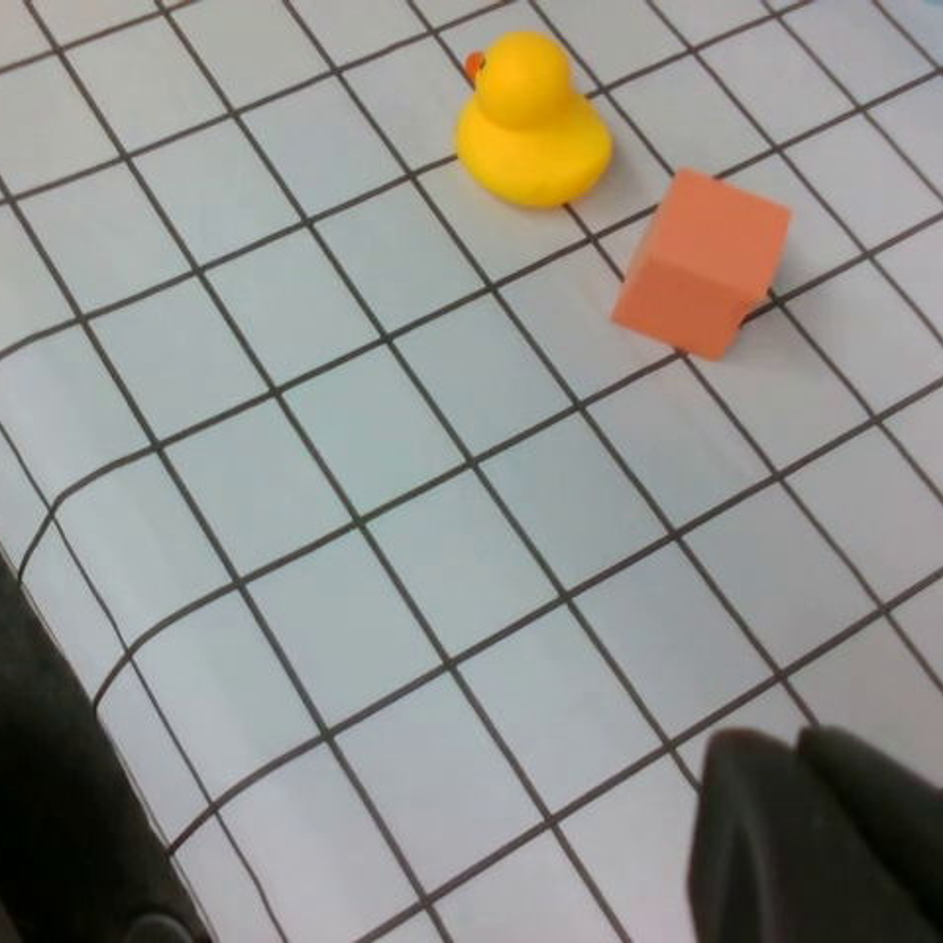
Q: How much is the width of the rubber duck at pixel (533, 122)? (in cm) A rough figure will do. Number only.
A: 4
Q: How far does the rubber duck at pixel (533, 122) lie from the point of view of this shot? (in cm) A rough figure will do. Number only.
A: 38
